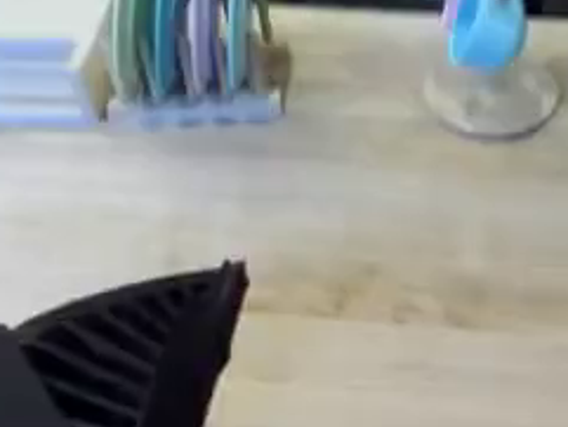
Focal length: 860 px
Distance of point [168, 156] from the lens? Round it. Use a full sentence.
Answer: As far as I can tell, point [168, 156] is 64 centimeters from the camera.
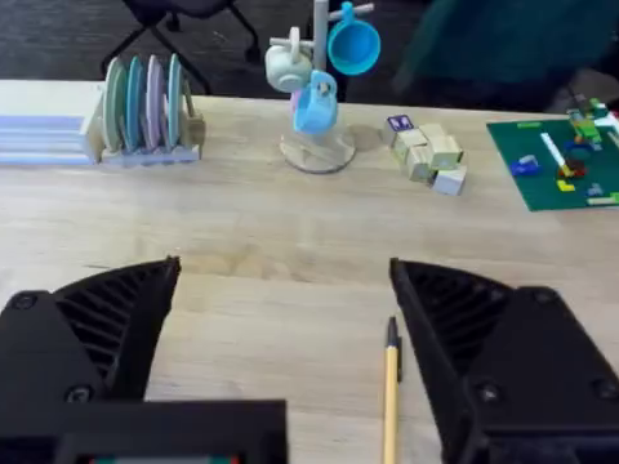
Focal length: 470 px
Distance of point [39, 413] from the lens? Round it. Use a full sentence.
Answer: As far as I can tell, point [39, 413] is 10 centimeters from the camera.
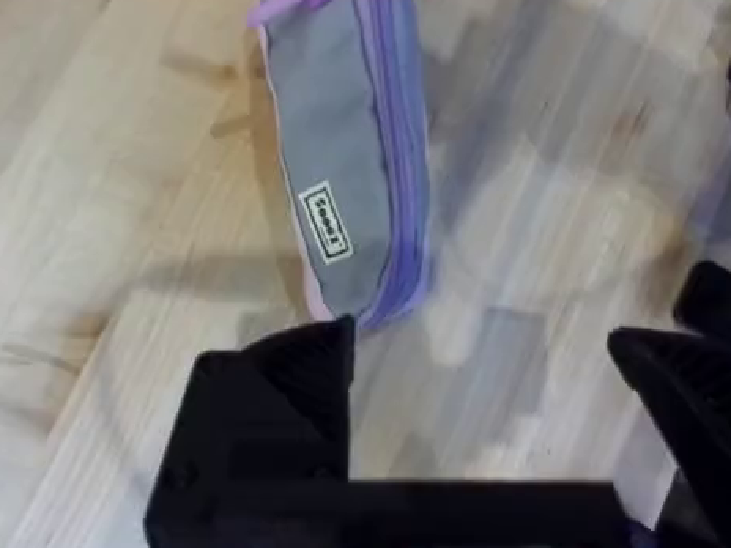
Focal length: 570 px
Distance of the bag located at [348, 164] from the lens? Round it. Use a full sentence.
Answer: As far as I can tell, the bag located at [348, 164] is 29 centimeters from the camera.
